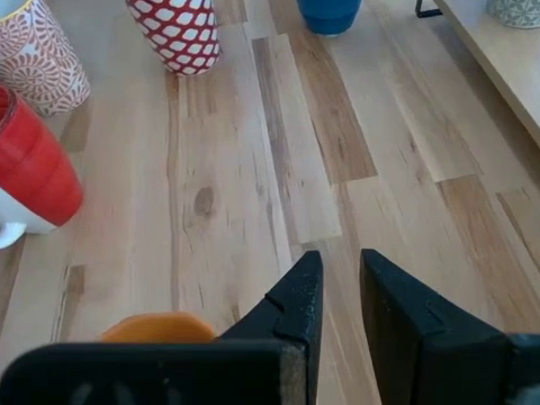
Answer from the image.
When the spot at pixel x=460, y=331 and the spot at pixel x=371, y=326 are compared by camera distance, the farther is the spot at pixel x=371, y=326.
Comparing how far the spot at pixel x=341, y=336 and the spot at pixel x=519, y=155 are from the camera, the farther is the spot at pixel x=519, y=155.
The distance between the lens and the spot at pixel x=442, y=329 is 59 millimeters.
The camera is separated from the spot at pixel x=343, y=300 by 260 millimeters.
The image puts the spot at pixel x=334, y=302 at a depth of 260 millimeters.
